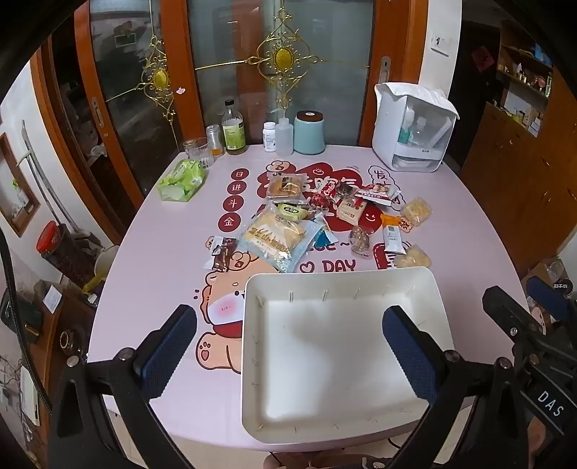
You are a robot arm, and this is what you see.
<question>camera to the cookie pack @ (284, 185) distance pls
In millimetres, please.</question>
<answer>roughly 546 millimetres</answer>
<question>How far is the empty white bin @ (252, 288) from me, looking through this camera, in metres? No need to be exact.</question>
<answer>roughly 0.34 metres</answer>
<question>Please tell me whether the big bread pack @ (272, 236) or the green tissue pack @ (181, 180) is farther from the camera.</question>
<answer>the green tissue pack</answer>
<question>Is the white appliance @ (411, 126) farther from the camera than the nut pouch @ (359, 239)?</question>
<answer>yep</answer>
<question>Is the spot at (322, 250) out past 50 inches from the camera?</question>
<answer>nope</answer>
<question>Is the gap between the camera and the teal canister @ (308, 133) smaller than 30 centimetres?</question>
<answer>nope</answer>
